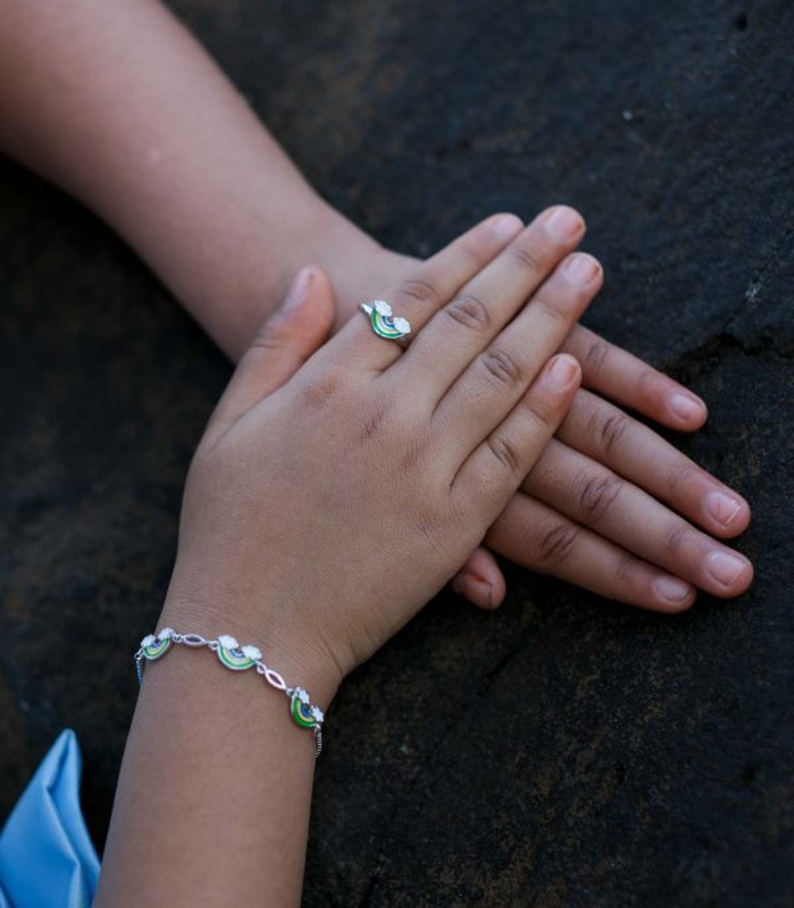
The true length of the silver bracelet, not its pixel size, is 0.049 meters.
In this image, the depth of the silver bracelet is roughly 0.392 meters.
